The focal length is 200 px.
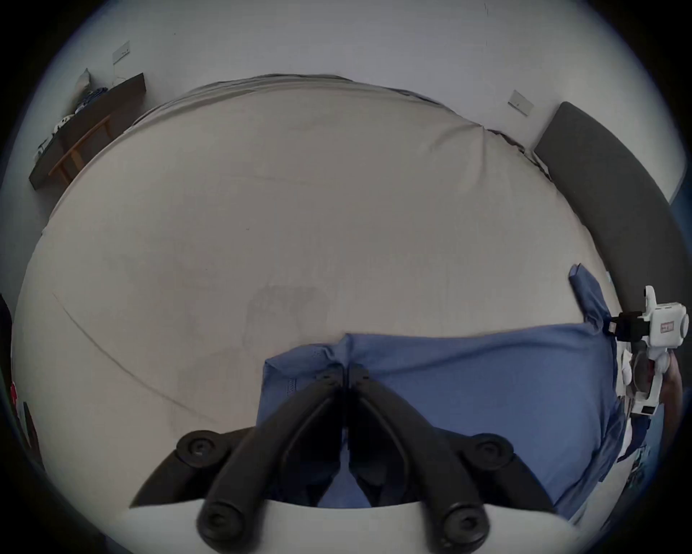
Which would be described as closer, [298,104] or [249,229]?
[249,229]

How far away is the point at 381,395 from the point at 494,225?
0.898 feet

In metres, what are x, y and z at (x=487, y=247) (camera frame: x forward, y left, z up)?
(0.205, -0.168, 0.036)

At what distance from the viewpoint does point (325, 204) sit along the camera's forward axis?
0.189 meters

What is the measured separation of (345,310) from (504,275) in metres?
0.188

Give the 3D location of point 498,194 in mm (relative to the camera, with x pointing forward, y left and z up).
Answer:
(287, -278, 152)

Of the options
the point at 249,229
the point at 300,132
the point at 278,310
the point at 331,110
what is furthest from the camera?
the point at 331,110

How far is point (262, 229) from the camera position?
0.164 m

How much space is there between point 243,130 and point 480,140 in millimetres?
692

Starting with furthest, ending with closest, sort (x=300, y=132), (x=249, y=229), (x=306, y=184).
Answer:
(x=300, y=132)
(x=306, y=184)
(x=249, y=229)

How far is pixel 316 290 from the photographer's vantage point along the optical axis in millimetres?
146

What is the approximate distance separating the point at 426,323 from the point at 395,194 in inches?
5.75

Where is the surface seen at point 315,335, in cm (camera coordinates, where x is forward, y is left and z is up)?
(13.0, 2.0, -3.8)

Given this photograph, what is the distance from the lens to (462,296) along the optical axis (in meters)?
0.164

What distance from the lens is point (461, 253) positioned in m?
0.189

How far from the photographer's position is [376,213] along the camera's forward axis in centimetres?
19.4

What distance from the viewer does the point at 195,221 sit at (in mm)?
157

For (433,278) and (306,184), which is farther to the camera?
(306,184)

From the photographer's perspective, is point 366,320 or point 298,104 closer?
point 366,320

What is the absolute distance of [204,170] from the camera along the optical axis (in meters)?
0.195

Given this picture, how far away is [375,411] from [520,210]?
425 mm

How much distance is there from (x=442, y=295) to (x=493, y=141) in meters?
0.854

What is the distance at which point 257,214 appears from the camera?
171 millimetres
